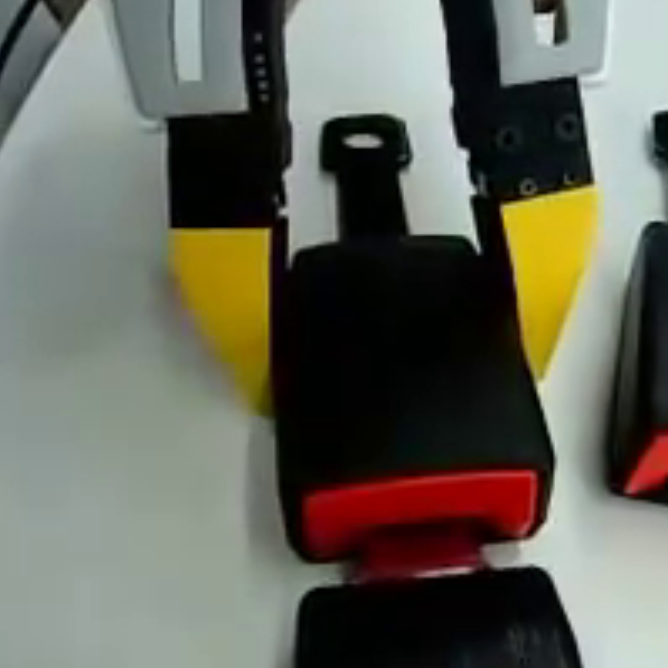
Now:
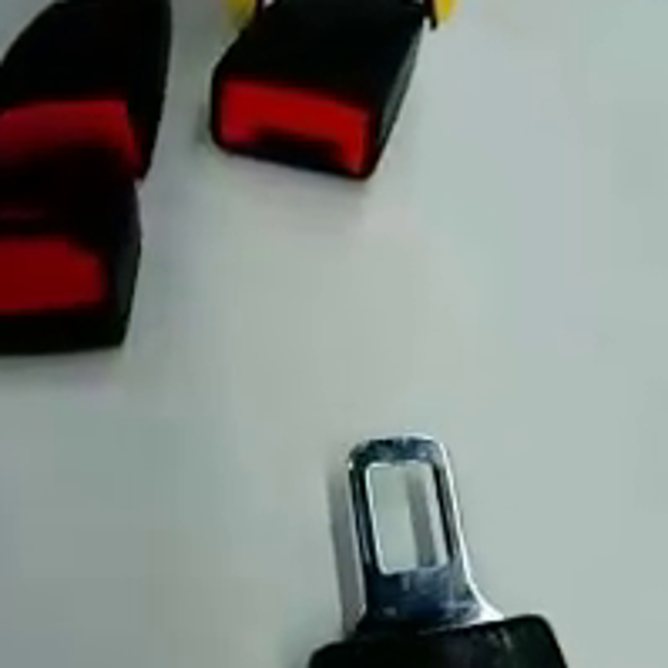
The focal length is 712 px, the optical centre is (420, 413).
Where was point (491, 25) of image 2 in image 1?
out of view
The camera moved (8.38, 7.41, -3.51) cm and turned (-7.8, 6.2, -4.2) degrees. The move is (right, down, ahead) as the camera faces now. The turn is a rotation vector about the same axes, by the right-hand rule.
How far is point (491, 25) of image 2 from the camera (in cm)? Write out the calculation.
Match in image 1: out of view, so can't triangulate
Depth by eye ≈ 25.5 cm
